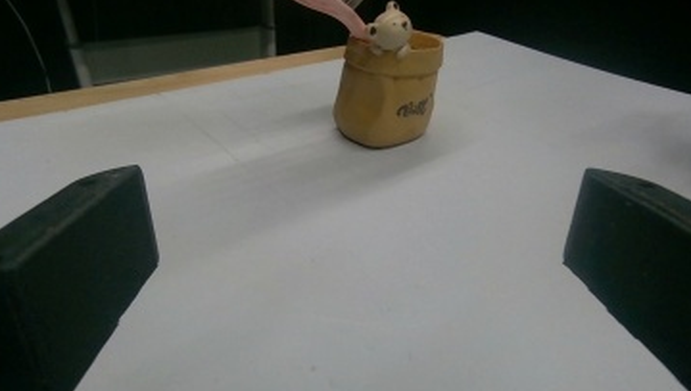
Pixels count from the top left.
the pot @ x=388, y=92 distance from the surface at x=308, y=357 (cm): 20.6
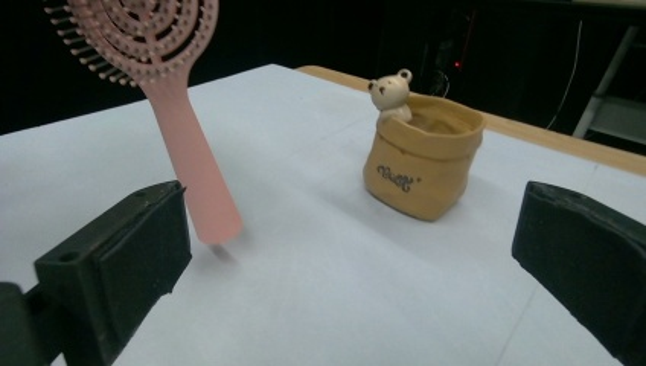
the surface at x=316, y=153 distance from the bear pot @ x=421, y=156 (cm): 14.3
